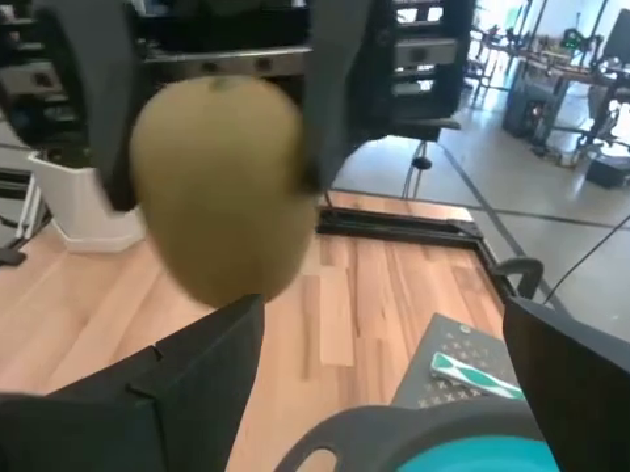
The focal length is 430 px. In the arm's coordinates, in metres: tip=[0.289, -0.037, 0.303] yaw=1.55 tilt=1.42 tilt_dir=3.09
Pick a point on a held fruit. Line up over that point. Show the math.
Held fruit: pixel (218, 184)
Going straight down, the gripper lands: below the picture
Gap right in the picture ≈ -0.047 m
Gap up in the picture ≈ 0.011 m
Picture right, in the arm's axes = (cos(yaw), sin(yaw)) = (cos(1.55), sin(1.55)) = (0.021, 1.000)
Picture up, in the arm's axes = (-sin(yaw), cos(yaw)) = (-1.000, 0.021)
Move = gap right · picture right + gap up · picture up = -0.047 · (0.021, 1.000) + 0.011 · (-1.000, 0.021) = (-0.012, -0.047) m
Goal = tip + move = (0.289, -0.037) + (-0.012, -0.047) = (0.277, -0.084) m
Distance to move = √((-0.012)² + (-0.047)²) = 0.049 m
Lined up before moving (within 0.02 m)? 0.049 ≥ 0.02, so no
